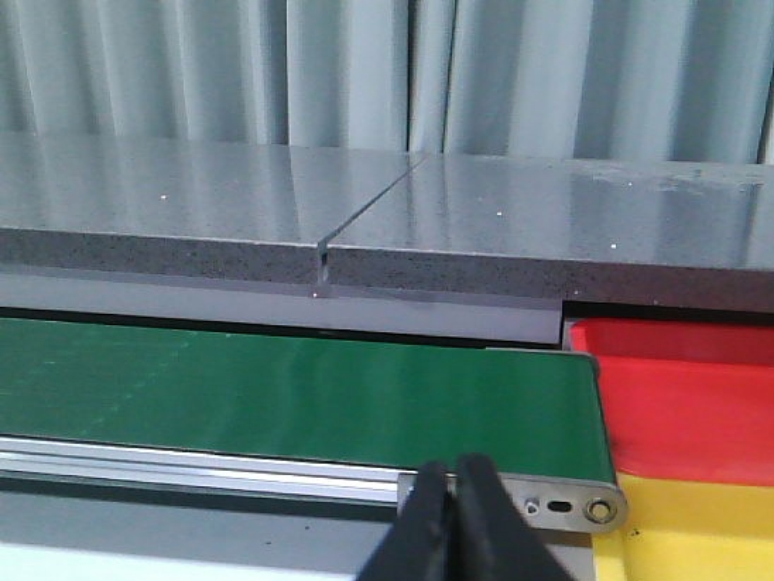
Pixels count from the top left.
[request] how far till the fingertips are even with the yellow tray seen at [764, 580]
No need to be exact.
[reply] Roughly 21 cm
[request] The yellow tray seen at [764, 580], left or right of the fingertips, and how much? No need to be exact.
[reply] 16 cm to the right
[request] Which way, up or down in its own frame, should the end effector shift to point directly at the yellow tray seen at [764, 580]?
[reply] Down
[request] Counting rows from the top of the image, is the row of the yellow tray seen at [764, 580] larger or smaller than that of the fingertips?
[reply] Larger
